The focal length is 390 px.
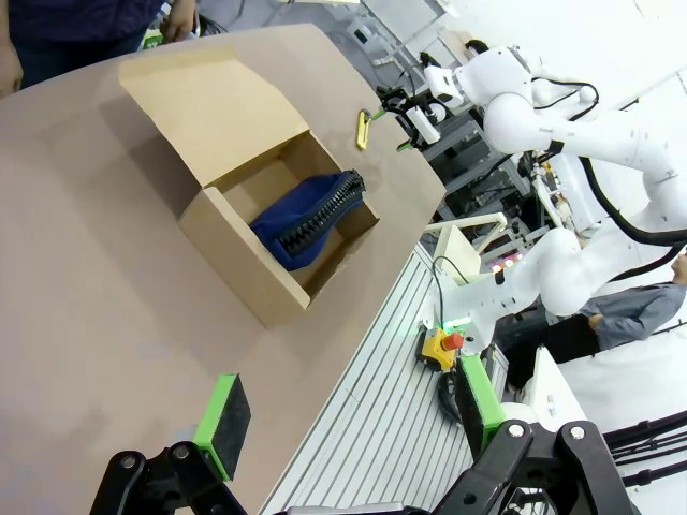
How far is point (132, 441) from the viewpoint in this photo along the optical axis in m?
0.326

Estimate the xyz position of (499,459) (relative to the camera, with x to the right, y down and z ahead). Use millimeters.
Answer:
(41, 52, 88)

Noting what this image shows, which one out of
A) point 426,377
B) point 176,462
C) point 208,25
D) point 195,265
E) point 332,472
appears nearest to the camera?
point 176,462

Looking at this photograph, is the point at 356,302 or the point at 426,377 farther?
the point at 426,377

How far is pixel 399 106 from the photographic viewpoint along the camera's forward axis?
719 millimetres

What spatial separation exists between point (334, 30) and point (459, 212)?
1.934 m

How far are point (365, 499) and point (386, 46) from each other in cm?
368.8

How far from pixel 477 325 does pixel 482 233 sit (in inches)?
31.41

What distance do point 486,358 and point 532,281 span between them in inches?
12.53

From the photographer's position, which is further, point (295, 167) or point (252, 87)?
point (295, 167)

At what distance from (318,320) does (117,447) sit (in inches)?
12.92

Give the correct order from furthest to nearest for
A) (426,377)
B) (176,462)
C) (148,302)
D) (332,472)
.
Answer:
(426,377) > (332,472) > (148,302) > (176,462)

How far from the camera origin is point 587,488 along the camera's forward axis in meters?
0.072

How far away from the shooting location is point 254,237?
0.427 metres

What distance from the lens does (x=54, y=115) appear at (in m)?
0.373

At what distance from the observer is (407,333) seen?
2.920 ft

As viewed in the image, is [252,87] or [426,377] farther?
[426,377]

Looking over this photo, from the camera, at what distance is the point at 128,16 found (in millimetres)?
473

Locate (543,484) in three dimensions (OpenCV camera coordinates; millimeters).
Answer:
(60, 67, 94)

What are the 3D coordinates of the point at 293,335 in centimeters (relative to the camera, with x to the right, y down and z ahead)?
(-7.0, 9.8, 52.1)

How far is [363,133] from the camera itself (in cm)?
83.4

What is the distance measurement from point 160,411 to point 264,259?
8.05 inches

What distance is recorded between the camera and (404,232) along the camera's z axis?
80.1 cm
